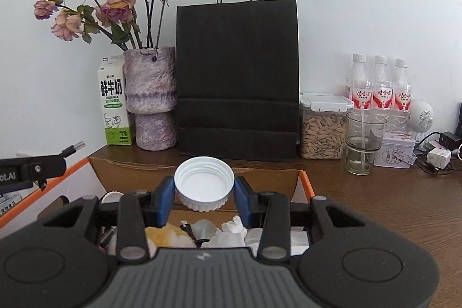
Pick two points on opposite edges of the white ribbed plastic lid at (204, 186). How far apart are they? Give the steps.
Physical size ≈ 3.3 cm
Opposite edges: (204, 156), (204, 211)
Size in pixels = 211 - 156 = 55 px
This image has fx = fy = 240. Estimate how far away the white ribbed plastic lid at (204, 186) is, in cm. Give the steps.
Distance from the camera = focal length · physical size / size in pixels = 240 · 3.3 / 55 = 14.4 cm
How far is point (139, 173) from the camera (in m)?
0.347
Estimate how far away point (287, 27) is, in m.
0.408
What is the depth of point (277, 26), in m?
0.417
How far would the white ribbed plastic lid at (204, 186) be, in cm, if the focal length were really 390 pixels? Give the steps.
Distance from the camera = focal length · physical size / size in pixels = 390 · 3.3 / 55 = 23.4 cm
